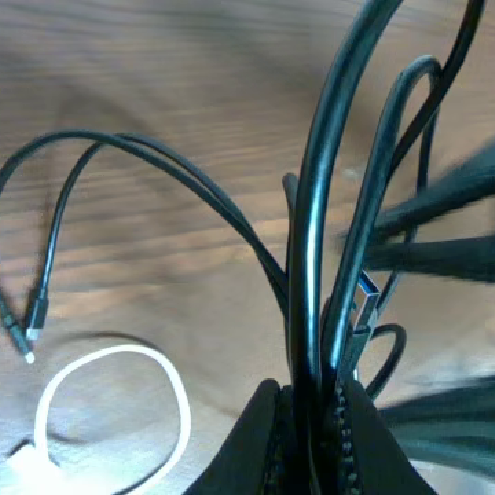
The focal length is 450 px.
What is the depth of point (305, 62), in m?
0.44
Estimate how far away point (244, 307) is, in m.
0.36
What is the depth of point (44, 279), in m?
0.28
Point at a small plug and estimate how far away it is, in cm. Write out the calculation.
Location: (39, 303)
Edges: (30, 340), (41, 289)
Apparent size = √((41 - 30)² + (340 - 289)²) = 52 px
True size ≈ 3.1 cm
Distance from the camera = focal length × true size / apparent size = 450 × 3.1 / 52 = 26.8 cm
